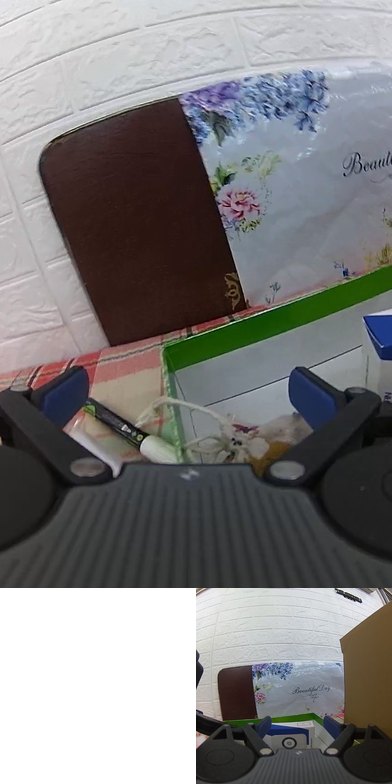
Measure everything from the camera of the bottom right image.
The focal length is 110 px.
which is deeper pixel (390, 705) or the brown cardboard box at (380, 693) the brown cardboard box at (380, 693)
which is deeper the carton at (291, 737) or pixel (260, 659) pixel (260, 659)
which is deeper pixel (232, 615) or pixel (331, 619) pixel (331, 619)
